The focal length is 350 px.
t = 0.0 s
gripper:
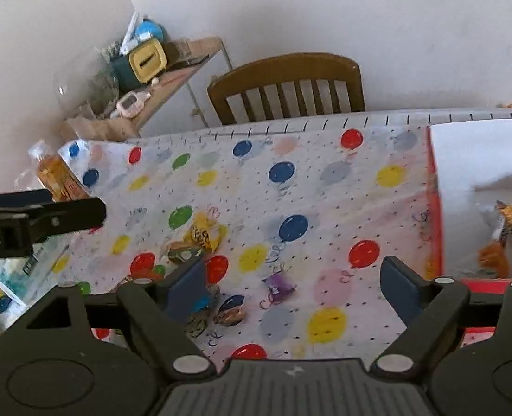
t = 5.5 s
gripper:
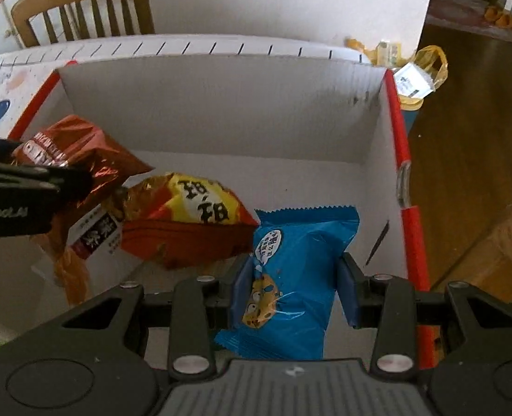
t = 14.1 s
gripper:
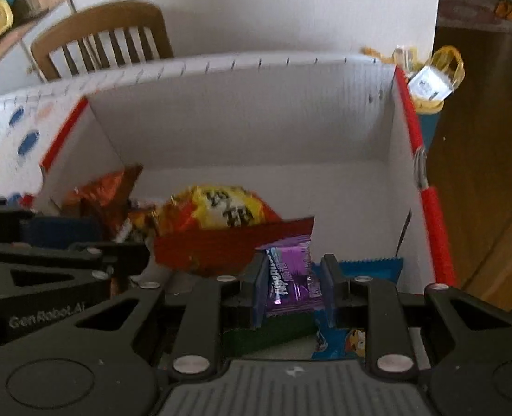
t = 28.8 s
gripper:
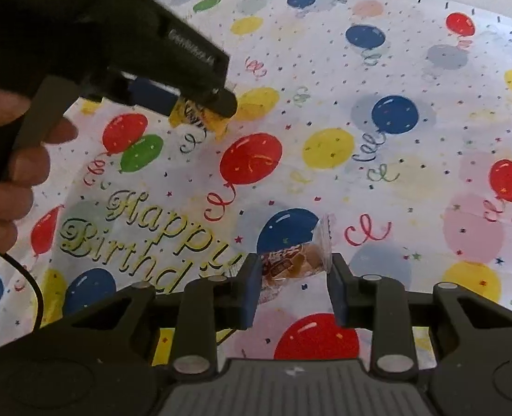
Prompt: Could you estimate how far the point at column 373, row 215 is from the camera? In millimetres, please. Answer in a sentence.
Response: The photo places the point at column 373, row 215 at a depth of 211 millimeters.

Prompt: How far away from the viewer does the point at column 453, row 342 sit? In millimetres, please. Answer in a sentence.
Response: The point at column 453, row 342 appears at a camera distance of 63 millimeters.

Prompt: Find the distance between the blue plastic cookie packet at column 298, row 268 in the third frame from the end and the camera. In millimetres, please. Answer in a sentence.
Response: The estimated depth of the blue plastic cookie packet at column 298, row 268 in the third frame from the end from the camera is 132 millimeters.

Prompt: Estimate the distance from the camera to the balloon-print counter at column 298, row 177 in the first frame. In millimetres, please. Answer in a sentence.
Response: The range from the camera to the balloon-print counter at column 298, row 177 in the first frame is 535 millimeters.

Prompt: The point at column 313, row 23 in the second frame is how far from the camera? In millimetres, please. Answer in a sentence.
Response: The camera sees the point at column 313, row 23 in the second frame at a depth of 1009 millimeters.

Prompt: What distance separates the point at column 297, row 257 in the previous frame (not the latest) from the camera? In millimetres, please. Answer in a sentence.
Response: The z-distance from the camera to the point at column 297, row 257 in the previous frame (not the latest) is 137 millimeters.

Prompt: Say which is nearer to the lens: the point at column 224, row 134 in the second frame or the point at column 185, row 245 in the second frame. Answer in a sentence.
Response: Measured from the camera, the closer of the point at column 224, row 134 in the second frame and the point at column 185, row 245 in the second frame is the point at column 185, row 245 in the second frame.

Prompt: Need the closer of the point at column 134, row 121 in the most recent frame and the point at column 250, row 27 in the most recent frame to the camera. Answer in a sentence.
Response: Looking at the point at column 134, row 121 in the most recent frame and the point at column 250, row 27 in the most recent frame, what sits nearer the lens is the point at column 134, row 121 in the most recent frame.

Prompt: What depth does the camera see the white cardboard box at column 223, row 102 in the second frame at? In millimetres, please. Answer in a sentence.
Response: The white cardboard box at column 223, row 102 in the second frame sits 264 millimeters from the camera.

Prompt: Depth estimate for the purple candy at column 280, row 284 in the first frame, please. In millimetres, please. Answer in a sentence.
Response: Seen from the camera, the purple candy at column 280, row 284 in the first frame lies at a depth of 395 millimeters.

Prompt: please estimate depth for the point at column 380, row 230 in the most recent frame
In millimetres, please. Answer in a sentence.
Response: The point at column 380, row 230 in the most recent frame is at a depth of 205 millimeters.

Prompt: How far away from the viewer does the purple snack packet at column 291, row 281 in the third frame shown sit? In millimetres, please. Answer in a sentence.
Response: Seen from the camera, the purple snack packet at column 291, row 281 in the third frame shown lies at a depth of 133 millimeters.

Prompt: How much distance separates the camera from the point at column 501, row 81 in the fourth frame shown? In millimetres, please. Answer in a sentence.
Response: From the lens, the point at column 501, row 81 in the fourth frame shown is about 259 millimeters away.

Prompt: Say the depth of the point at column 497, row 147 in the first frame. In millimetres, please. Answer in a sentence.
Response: The point at column 497, row 147 in the first frame is at a depth of 333 millimeters.

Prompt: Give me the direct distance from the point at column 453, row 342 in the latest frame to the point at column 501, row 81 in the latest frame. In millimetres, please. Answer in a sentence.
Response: Measured in 3D, the distance from the point at column 453, row 342 in the latest frame to the point at column 501, row 81 in the latest frame is 316 millimeters.

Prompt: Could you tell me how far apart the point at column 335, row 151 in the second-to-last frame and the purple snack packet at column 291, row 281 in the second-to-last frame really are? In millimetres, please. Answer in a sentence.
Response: The vector from the point at column 335, row 151 in the second-to-last frame to the purple snack packet at column 291, row 281 in the second-to-last frame has a length of 192 millimeters.

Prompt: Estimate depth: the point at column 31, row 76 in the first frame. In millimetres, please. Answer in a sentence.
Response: The estimated depth of the point at column 31, row 76 in the first frame from the camera is 856 millimeters.

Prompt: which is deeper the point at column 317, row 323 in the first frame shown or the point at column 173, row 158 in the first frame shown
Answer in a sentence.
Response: Looking at the point at column 317, row 323 in the first frame shown and the point at column 173, row 158 in the first frame shown, the one further back is the point at column 173, row 158 in the first frame shown.

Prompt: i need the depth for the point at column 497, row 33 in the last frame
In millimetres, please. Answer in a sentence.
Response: Looking through the camera, the point at column 497, row 33 in the last frame is about 302 millimeters away.

